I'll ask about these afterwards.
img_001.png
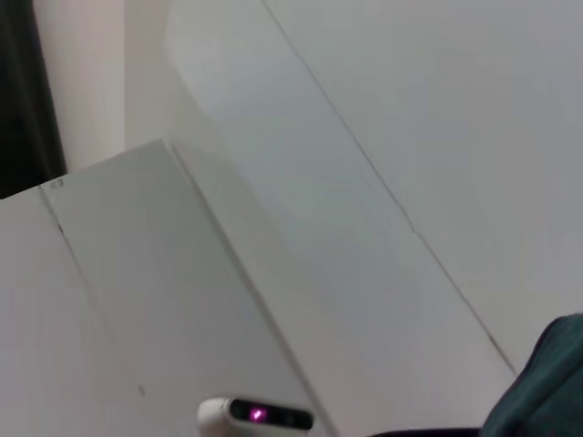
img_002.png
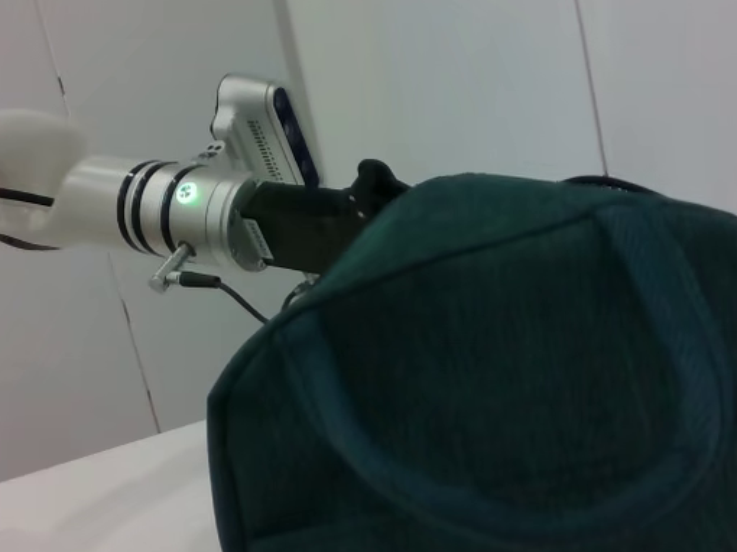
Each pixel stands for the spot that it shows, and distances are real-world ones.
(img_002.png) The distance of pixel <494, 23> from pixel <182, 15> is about 71cm.
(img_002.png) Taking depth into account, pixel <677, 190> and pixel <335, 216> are 27cm apart.
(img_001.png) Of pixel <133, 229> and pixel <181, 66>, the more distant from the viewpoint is pixel <133, 229>.
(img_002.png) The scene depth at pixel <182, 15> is 132cm.
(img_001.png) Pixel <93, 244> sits 141cm from the camera.
